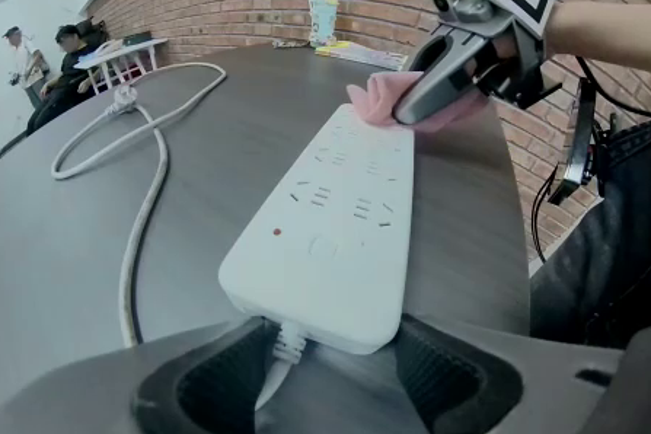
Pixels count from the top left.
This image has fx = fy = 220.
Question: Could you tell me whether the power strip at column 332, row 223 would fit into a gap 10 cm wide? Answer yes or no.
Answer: yes

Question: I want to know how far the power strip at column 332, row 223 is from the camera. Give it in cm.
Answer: 11.7 cm

